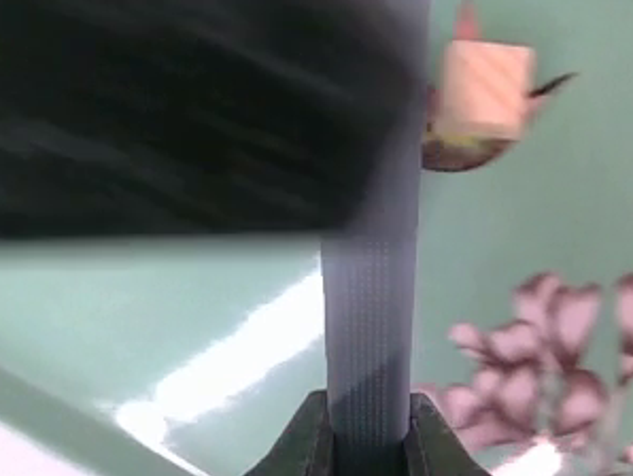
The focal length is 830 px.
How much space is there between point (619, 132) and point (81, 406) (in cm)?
19.0

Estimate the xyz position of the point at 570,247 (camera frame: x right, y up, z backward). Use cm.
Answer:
(7.8, -0.3, -25.2)

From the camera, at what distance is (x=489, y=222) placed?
255mm

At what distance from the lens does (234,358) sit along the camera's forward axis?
0.868 ft

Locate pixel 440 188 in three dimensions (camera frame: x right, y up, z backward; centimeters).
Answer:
(3.8, 1.5, -25.7)

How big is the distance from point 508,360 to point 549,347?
0.013 m

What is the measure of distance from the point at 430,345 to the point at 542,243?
0.047m

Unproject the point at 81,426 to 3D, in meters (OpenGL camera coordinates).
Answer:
(-0.075, -0.060, -0.267)

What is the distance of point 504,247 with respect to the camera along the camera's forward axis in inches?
10.02

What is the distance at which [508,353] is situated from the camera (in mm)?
254

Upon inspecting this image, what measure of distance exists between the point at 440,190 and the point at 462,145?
0.049ft

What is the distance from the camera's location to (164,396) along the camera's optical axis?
0.878 feet

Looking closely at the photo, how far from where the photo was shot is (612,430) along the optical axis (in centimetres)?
24.9

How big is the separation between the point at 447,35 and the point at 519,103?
34mm

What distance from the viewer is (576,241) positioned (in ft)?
0.827

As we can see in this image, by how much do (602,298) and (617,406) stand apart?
1.35 inches

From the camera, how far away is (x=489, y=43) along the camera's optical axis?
0.256m

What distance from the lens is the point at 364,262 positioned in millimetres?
104
